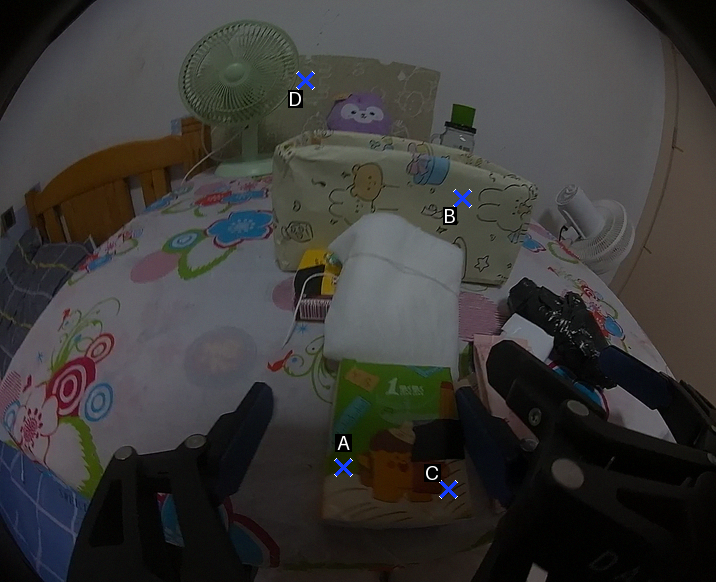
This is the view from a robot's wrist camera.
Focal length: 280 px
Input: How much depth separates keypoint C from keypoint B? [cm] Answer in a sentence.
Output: From the camera, keypoint B is more distant than keypoint C by 8.8 centimeters.
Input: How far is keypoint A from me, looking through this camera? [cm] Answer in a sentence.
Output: In this image, the depth of keypoint A is roughly 8.6 centimeters.
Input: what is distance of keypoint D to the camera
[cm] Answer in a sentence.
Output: The picture puts keypoint D at a depth of 46.2 centimeters.
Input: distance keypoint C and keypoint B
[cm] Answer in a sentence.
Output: The Euclidean distance from keypoint C to keypoint B measures 17.0 centimeters.
